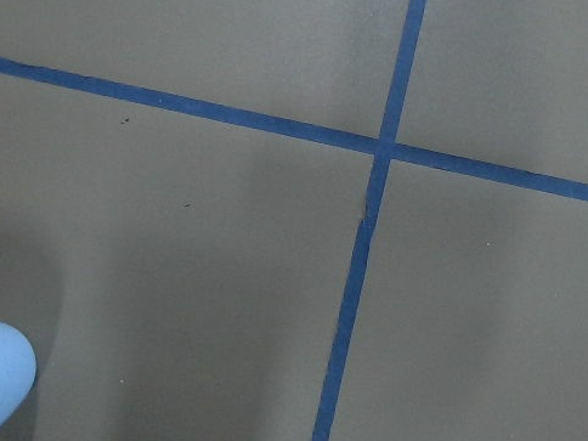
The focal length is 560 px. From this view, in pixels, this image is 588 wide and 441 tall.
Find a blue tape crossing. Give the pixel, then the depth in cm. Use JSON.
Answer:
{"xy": [382, 151], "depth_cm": 33.7}

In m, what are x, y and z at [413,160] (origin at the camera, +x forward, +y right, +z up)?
(0.336, 0.072, 0.036)

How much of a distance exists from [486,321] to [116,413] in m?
0.227

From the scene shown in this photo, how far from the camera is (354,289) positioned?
33.6 centimetres

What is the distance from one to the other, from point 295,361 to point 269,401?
0.093 feet

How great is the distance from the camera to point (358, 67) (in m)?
0.340

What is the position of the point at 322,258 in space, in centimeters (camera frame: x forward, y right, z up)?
(33.7, 1.7, -2.3)

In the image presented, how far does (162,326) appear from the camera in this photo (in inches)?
13.45

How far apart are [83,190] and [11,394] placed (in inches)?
4.75

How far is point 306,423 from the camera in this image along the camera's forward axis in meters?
0.334

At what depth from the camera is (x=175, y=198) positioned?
34.4 centimetres

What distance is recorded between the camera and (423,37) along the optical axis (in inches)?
13.34

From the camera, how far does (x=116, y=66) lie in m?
0.349

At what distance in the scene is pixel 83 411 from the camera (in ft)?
1.125

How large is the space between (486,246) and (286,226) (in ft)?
0.395
